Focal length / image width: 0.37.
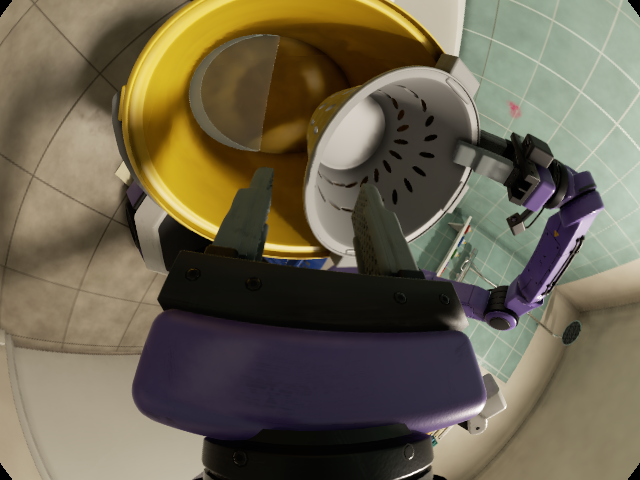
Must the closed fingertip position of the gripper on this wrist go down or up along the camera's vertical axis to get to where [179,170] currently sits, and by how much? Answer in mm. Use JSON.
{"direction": "up", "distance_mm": 38}

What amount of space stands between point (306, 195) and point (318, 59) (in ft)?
1.06

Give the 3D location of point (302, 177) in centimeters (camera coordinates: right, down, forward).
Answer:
(-3.0, -10.8, 39.7)

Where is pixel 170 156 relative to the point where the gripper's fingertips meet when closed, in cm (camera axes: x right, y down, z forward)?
(-13.9, -4.9, 3.2)

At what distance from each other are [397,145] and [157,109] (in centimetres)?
30.4

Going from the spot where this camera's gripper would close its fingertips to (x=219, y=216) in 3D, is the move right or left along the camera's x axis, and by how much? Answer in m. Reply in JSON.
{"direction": "left", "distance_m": 0.100}

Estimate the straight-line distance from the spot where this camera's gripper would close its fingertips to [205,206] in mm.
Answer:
128

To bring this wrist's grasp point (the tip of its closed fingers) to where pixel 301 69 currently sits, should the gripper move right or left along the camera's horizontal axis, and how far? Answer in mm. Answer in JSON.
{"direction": "left", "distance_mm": 29}

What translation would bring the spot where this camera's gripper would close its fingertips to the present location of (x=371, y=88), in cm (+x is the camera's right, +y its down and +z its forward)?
(4.0, -7.8, -0.9)

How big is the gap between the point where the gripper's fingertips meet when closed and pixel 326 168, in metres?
0.19

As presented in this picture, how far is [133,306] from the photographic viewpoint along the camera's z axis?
2.649 ft

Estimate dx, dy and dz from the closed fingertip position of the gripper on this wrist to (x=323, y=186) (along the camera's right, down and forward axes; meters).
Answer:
(0.008, -0.036, 0.136)

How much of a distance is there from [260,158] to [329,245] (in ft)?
0.83

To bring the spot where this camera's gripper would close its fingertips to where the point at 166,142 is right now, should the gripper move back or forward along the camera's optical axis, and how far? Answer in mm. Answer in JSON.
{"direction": "forward", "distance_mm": 26}

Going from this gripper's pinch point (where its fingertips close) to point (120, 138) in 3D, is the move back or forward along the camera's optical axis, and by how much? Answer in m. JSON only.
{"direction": "back", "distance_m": 0.028}

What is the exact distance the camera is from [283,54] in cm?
30.8

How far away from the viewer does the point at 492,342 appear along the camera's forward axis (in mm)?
1283

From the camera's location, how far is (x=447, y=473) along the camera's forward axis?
989mm

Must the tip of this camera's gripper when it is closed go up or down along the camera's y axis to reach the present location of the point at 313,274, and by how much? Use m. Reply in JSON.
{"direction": "down", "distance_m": 0.040}

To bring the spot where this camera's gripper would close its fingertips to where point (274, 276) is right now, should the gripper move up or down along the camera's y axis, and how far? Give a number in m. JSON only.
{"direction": "down", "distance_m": 0.040}
